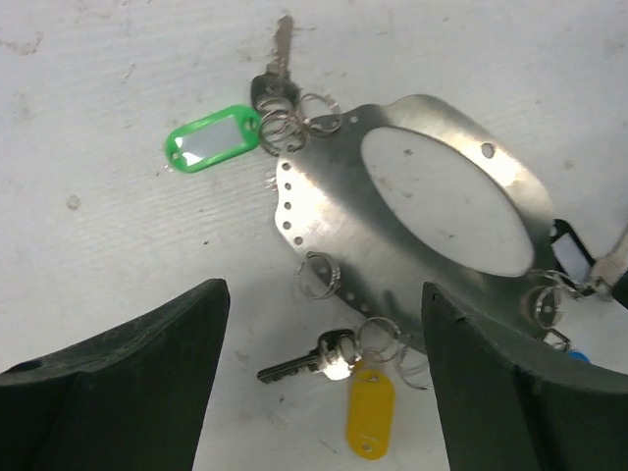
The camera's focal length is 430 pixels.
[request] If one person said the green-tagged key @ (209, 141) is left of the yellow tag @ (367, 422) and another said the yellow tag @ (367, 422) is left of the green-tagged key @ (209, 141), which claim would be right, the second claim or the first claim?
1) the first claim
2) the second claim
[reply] 1
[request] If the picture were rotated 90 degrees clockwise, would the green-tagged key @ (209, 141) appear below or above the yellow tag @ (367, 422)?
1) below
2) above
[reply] 2
